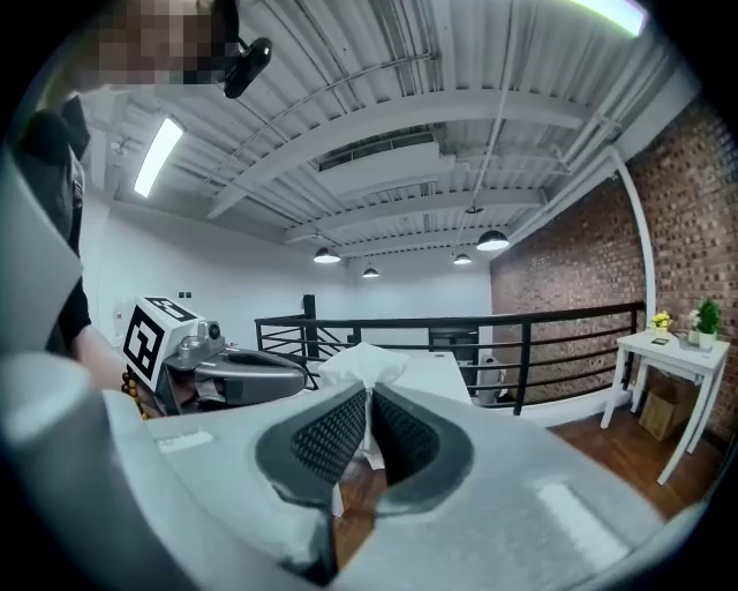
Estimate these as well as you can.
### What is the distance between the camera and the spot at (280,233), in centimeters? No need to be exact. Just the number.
363

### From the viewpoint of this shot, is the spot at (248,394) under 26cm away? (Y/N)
Y

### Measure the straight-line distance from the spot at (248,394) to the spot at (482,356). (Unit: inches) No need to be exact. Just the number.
272

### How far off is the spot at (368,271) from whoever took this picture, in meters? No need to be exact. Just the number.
5.41

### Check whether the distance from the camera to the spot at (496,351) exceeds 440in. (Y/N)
N

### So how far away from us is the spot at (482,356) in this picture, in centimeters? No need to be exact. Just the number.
533

